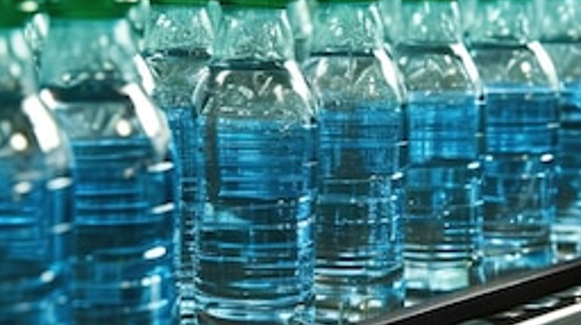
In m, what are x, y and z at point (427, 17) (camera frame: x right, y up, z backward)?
(0.11, 0.12, -1.32)

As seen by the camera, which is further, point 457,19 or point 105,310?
point 457,19

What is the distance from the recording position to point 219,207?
3.81 ft

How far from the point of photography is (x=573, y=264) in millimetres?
1338

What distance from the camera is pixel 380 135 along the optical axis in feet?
4.03

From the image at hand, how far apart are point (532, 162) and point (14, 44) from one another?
614mm

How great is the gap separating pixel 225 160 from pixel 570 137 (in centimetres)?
47

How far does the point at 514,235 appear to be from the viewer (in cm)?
139

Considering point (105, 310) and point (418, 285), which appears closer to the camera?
point (105, 310)

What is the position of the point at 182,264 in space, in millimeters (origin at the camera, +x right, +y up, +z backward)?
(-74, -70, -1146)

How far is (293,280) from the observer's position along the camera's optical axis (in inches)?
45.1

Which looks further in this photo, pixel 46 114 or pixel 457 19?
pixel 457 19

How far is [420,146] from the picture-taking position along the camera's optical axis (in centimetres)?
133

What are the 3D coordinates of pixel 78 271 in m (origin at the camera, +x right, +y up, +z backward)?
(-0.13, -0.06, -0.99)

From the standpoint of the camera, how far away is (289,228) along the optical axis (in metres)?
1.15

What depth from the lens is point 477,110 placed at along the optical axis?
4.35ft

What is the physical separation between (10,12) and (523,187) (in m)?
0.62

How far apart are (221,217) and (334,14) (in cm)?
18

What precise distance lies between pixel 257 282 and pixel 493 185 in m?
0.33

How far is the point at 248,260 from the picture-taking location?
1144 mm

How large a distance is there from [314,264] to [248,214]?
7 centimetres
